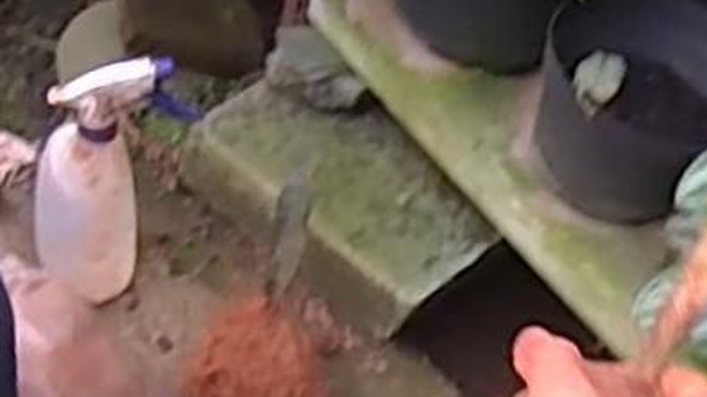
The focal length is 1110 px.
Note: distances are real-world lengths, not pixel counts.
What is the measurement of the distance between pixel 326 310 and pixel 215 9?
15.55 inches

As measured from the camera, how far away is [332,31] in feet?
3.331

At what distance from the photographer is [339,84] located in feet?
3.380

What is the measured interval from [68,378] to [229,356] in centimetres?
14.7

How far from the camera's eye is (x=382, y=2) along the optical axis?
1020mm

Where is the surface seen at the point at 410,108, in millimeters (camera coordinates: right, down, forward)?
(50, -80, 991)

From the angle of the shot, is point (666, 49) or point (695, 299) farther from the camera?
point (666, 49)

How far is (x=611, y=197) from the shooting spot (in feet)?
3.010

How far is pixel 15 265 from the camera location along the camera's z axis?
34.03 inches

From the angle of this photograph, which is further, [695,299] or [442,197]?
[442,197]

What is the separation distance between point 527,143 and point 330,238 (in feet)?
0.606

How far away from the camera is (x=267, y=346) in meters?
0.854

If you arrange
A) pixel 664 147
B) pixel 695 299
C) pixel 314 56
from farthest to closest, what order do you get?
pixel 314 56 → pixel 664 147 → pixel 695 299

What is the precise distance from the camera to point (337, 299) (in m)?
0.955

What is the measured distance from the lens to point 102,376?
31.35 inches

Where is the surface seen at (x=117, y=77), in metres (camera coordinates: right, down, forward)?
(-0.173, -0.088, 0.797)

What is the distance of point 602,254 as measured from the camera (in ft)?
2.980

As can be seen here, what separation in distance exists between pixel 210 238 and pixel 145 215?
0.222ft

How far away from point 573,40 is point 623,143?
9.1 centimetres

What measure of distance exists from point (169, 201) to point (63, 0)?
415 mm

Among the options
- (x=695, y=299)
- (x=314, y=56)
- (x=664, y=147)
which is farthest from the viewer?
(x=314, y=56)

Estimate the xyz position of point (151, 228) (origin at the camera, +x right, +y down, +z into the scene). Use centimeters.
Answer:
(-18.9, 2.8, 102.6)
